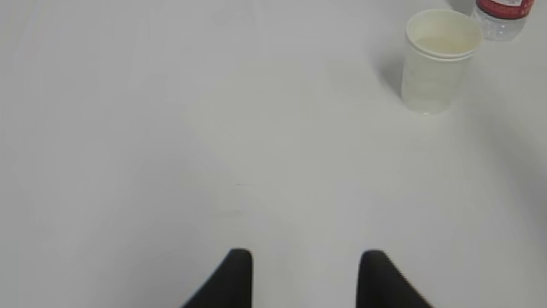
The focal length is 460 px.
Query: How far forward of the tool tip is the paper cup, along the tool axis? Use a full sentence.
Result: The along-axis distance from the fingertips to the paper cup works out to 0.323 metres.
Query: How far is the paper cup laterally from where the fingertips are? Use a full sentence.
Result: In the left-right direction, the paper cup is displaced from the claw by 0.122 metres to the right.
